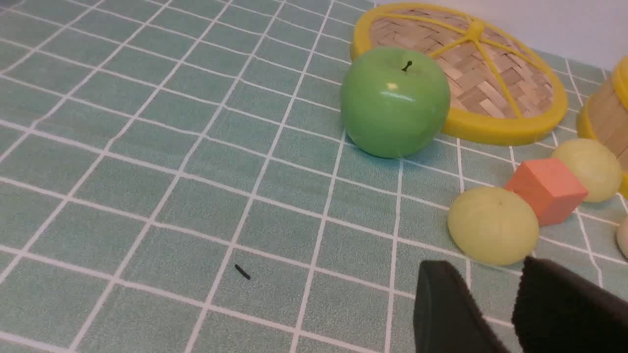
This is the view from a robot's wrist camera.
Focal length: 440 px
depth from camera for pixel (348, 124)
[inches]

12.5 in

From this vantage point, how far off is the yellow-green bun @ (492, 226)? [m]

0.269 m

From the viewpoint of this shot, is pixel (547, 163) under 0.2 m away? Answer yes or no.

no

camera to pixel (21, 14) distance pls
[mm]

360 mm

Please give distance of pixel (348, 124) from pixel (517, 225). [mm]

129 mm

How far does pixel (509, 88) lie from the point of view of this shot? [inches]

15.7 in

